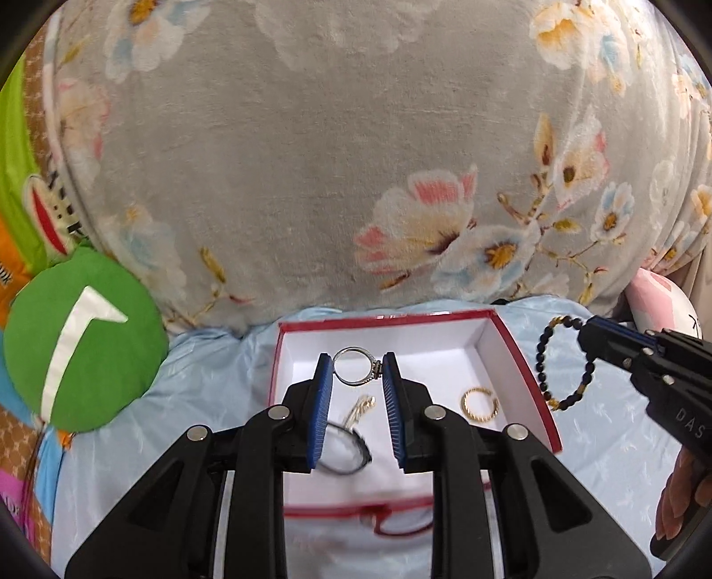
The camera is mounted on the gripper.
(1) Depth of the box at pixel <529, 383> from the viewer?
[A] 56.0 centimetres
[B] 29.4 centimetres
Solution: [B]
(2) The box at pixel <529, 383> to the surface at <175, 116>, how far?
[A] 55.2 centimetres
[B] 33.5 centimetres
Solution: [A]
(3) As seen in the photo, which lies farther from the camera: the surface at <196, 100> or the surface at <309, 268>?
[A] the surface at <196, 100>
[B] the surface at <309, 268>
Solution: [B]
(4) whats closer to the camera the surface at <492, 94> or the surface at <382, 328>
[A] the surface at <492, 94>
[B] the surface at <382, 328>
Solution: [A]
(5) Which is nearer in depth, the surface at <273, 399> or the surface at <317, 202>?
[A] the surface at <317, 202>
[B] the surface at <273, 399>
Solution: [B]
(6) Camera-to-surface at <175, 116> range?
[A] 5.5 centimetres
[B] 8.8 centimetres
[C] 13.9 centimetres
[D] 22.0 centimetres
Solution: [D]
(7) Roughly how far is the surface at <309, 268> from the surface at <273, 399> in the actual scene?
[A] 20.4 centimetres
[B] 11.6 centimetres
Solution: [A]
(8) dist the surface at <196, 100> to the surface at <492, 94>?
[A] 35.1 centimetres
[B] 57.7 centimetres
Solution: [A]
